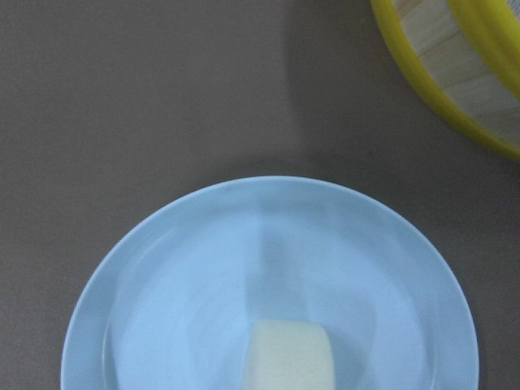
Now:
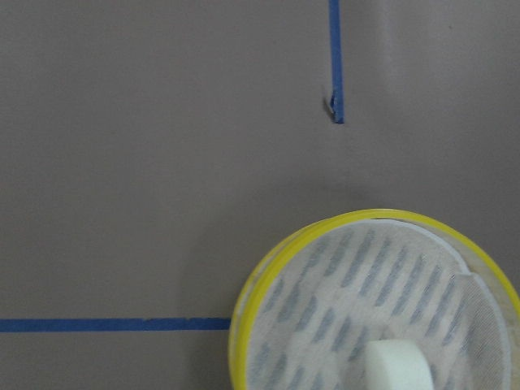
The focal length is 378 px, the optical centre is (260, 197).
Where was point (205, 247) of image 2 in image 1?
out of view
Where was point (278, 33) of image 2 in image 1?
out of view
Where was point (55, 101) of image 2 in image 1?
out of view
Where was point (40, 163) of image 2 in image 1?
out of view
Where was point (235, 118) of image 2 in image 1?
out of view
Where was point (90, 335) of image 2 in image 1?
out of view
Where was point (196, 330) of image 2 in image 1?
out of view
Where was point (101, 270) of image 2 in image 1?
out of view
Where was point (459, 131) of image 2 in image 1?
out of view
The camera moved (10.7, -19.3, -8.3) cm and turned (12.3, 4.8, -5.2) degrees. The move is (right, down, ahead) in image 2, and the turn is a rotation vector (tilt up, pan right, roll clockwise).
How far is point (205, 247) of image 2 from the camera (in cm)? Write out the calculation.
In image 1: out of view, so can't triangulate
Depth by eye ~ 29.5 cm
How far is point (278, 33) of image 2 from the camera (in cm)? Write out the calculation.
In image 1: out of view, so can't triangulate
Depth by eye ~ 32.8 cm
